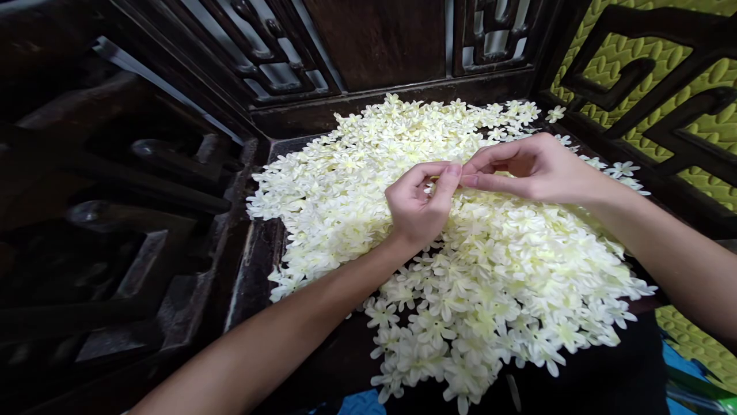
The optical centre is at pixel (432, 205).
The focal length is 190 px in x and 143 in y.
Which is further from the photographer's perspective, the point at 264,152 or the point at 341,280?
the point at 264,152

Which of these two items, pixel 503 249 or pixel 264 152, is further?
pixel 264 152

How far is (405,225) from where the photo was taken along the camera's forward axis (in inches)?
7.11

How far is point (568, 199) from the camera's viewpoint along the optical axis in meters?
0.15

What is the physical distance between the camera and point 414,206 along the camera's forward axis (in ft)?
0.57

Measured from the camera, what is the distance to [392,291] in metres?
0.19

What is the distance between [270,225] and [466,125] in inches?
14.73

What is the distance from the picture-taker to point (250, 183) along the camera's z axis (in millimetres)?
295

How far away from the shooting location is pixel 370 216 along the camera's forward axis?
0.722 feet

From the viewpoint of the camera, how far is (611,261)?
179 mm

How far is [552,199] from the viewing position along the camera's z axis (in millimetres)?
154

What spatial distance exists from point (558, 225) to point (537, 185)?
0.09 meters

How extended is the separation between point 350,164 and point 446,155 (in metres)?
0.14

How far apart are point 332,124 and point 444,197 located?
0.36m

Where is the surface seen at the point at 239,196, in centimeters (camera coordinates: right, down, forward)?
(-27.8, -1.7, 26.8)

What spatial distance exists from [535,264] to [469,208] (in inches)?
3.72

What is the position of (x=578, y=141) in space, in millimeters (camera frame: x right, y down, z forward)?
(255, -148, 324)

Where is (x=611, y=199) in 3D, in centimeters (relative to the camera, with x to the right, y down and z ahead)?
(14.7, -0.6, 15.2)

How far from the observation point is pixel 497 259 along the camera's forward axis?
0.18 metres

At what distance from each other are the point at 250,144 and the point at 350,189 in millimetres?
266
